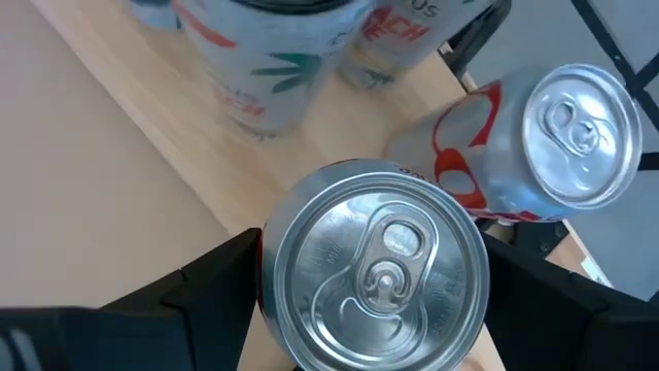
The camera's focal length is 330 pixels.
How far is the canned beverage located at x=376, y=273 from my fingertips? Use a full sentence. From the fingertips, the distance to the canned beverage located at x=376, y=273 comes to 2.6 cm.
